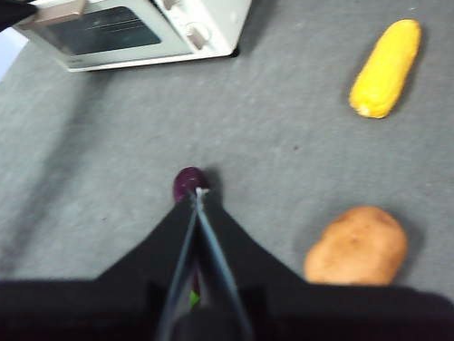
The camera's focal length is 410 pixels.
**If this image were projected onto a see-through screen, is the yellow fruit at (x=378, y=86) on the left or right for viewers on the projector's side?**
right

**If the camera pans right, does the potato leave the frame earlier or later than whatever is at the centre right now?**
later

